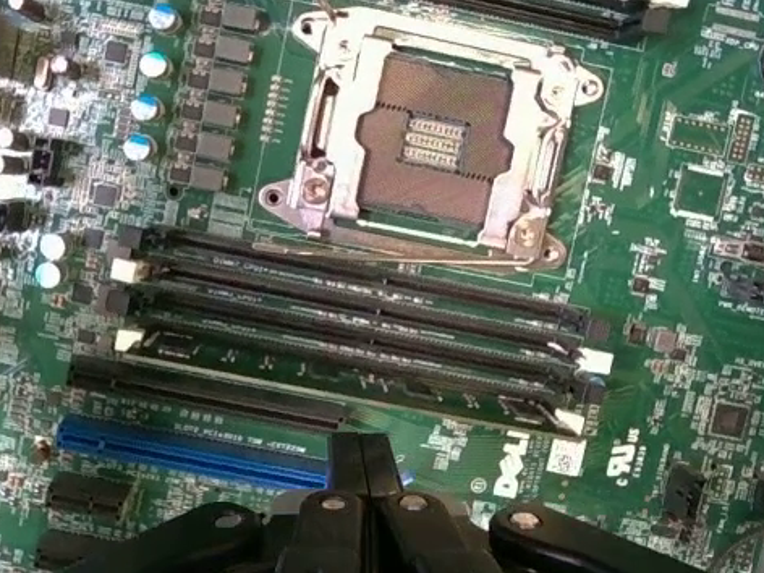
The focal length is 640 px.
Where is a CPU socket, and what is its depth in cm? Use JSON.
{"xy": [436, 127], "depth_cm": 21.0}
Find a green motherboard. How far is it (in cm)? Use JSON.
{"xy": [691, 191], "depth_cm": 21.3}
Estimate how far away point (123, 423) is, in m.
0.21
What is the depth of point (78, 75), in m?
0.20
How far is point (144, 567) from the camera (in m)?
0.09
